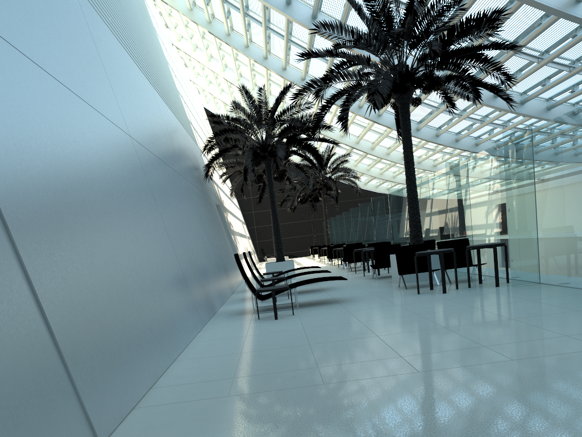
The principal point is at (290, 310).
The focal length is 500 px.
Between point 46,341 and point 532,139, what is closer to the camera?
point 46,341

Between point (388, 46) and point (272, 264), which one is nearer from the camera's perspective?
point (388, 46)

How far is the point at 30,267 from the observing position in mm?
3300

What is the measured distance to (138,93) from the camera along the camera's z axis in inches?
404

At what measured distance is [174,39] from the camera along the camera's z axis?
27.7 metres

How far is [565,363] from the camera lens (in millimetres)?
3976

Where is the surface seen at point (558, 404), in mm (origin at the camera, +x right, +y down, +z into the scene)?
(1706, 596, 3161)

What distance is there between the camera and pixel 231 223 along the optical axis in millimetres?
24511

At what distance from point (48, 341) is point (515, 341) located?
4.16 meters

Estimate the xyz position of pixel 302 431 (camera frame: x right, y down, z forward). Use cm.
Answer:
(8, 78, 323)

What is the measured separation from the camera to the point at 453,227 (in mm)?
11411

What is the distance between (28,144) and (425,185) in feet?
39.2

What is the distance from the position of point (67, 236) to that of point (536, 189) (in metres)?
7.64

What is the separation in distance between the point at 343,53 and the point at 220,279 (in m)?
6.02

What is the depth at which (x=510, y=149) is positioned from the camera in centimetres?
844

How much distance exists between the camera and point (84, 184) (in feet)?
16.2

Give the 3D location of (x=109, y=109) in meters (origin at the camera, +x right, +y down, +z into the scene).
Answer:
(-2.62, -2.90, 7.14)

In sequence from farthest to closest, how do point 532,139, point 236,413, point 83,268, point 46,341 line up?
point 532,139 > point 83,268 > point 236,413 > point 46,341

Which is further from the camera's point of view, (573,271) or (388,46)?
(388,46)

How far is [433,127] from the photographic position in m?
23.0

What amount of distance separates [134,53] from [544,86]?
40.2 feet

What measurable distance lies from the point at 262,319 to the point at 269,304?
2.17 metres

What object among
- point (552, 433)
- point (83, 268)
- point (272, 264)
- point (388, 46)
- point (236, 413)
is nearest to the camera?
point (552, 433)
